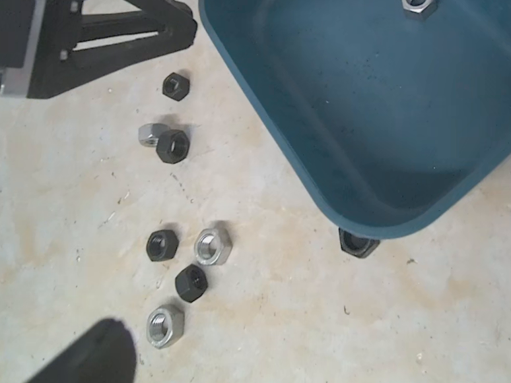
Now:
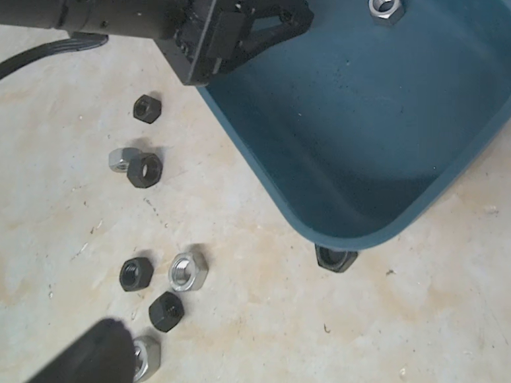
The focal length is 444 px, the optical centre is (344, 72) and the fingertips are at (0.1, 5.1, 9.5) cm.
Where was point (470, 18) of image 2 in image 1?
[504, 18]
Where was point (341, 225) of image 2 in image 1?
[367, 212]
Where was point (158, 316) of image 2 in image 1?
[183, 286]
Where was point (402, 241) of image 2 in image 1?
[425, 232]
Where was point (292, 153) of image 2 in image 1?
[320, 140]
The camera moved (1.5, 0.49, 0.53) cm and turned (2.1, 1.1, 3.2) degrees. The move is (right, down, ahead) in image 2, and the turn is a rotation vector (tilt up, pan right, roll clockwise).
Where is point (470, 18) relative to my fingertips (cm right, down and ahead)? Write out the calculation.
Match in image 1: (504, 18)
Lens distortion: small
With the camera's turn undone = (504, 18) rotated by (-2.1, -1.1, -3.2) degrees = (491, 26)
Disparity in x = 491 − 470 = 21 px
Pixels from centre = 491 − 344 = 147 px
Depth = (focal length × move right − pixels from centre × move ahead) ÷ disparity = (444 × 1.5 − 147 × 0.53) ÷ 21 = (666 − 77.91) ÷ 21 = 588.09 ÷ 21 = 28.0 cm
Right of the camera ≈ 8.0 cm
Down from the camera ≈ -3.2 cm
Offset = (right, down, depth) − fingertips = (8.0, -3.2, 28.0) − (0.1, 5.1, 9.5) = (7.9, -8.3, 18.5) cm
Between the fingers? no
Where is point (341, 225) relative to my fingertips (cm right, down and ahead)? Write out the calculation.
Match in image 1: (367, 212)
Lens distortion: small
With the camera's turn undone = (367, 212) rotated by (-2.1, -1.1, -3.2) degrees = (367, 229)
Disparity in x = 367 − 341 = 26 px
Pixels from centre = 367 − 344 = 23 px
Depth = (focal length × move right − pixels from centre × move ahead) ÷ disparity = (444 × 1.5 − 23 × 0.53) ÷ 26 = (666 − 12.19) ÷ 26 = 653.81 ÷ 26 = 25.1 cm
Right of the camera ≈ -0.1 cm
Down from the camera ≈ 8.1 cm
Offset = (right, down, depth) − fingertips = (-0.1, 8.1, 25.1) − (0.1, 5.1, 9.5) = (-0.2, 3.0, 15.6) cm
Between the fingers? no
